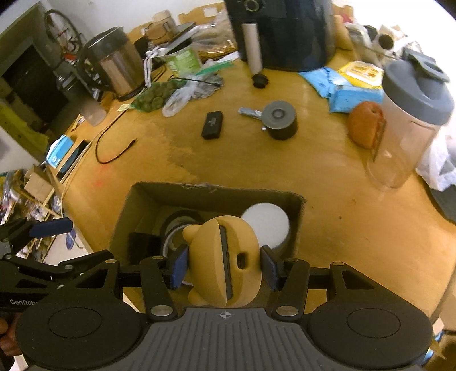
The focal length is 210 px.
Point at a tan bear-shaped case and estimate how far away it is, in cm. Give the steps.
Position in the image: (225, 262)
Edge pixels: (188, 264), (259, 259)
Size in the image = sqrt((259 - 188)**2 + (264 - 259)**2) = 71 px
Physical size ~ 4.3 cm
Distance from the camera = focal length * physical size / size in the image = 210 * 4.3 / 71 = 12.7 cm
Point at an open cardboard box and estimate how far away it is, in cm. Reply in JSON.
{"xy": [160, 191], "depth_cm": 29.4}
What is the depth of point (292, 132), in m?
0.33
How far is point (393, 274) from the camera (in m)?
0.20
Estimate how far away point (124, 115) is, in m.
0.57
